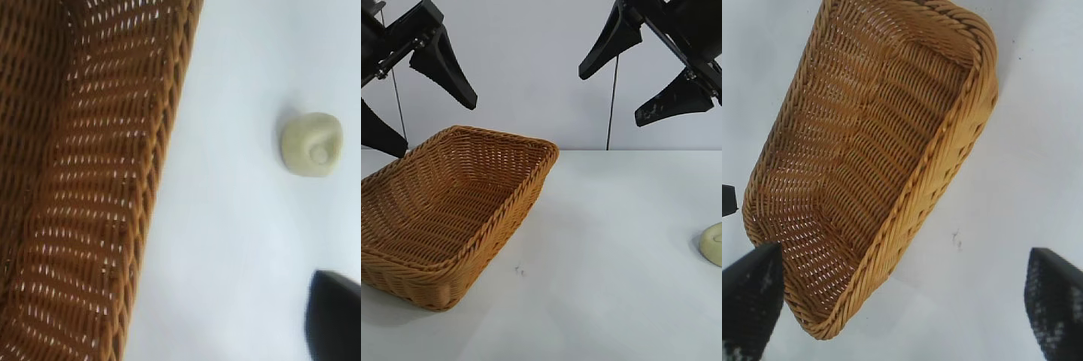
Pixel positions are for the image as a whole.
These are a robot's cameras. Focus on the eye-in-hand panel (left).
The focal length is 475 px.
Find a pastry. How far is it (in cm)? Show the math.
Location: (312, 142)
Opposite edges: (310, 112), (310, 177)
Span in pixels = 177 - 112 = 65 px
Actual span ≈ 6.1 cm
Distance from the camera = focal length × actual span / span in pixels = 475 × 6.1 / 65 = 44.6 cm
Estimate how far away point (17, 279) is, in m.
0.289
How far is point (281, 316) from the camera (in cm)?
48.2
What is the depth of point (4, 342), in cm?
28.1
